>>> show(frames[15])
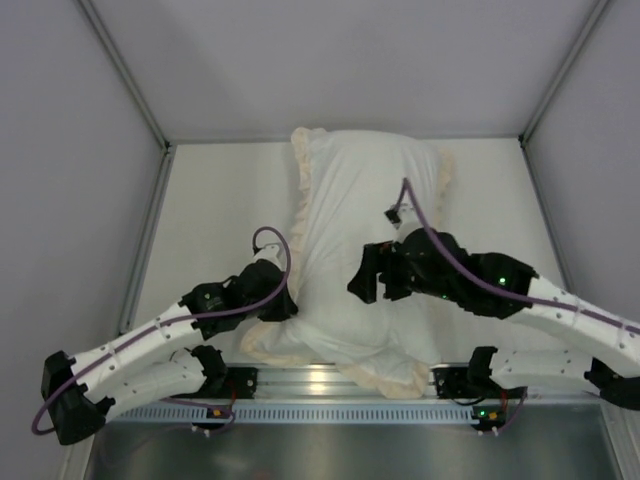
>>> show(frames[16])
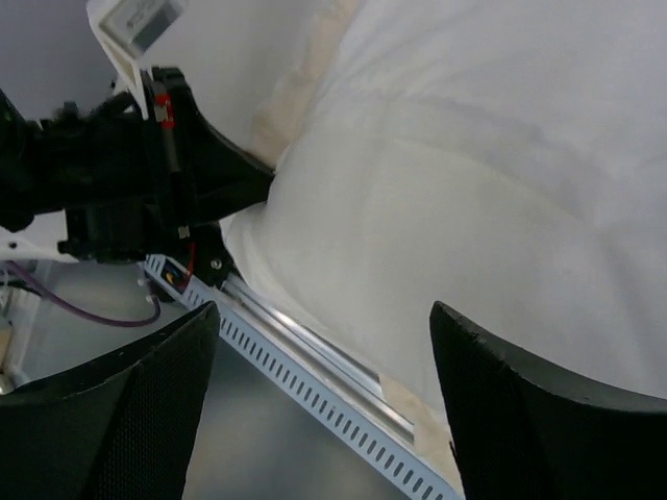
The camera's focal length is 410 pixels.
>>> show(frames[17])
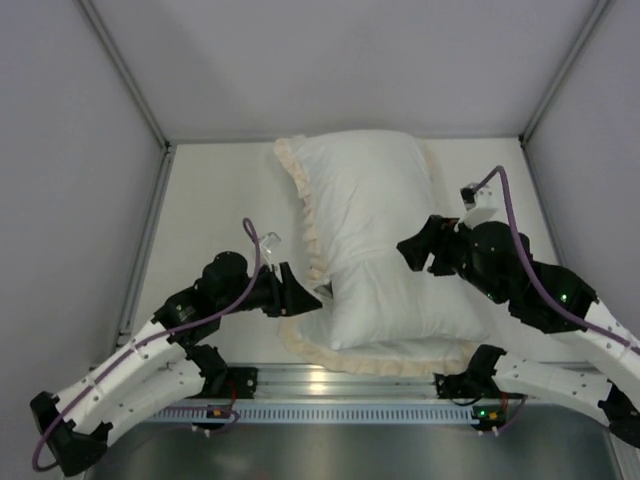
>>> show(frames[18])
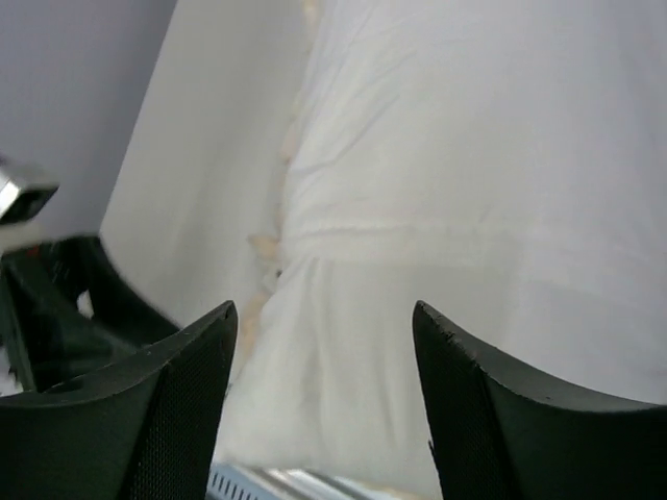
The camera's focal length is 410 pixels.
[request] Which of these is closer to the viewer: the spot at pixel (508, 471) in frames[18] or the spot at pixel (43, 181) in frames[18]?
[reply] the spot at pixel (508, 471) in frames[18]
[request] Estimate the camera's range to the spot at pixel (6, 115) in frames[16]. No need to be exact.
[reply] 0.23 m
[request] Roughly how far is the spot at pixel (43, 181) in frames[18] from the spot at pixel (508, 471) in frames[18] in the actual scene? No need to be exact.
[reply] 0.34 m
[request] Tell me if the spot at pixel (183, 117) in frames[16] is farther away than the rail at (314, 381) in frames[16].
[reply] nope
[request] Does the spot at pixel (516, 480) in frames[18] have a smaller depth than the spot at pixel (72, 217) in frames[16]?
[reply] yep
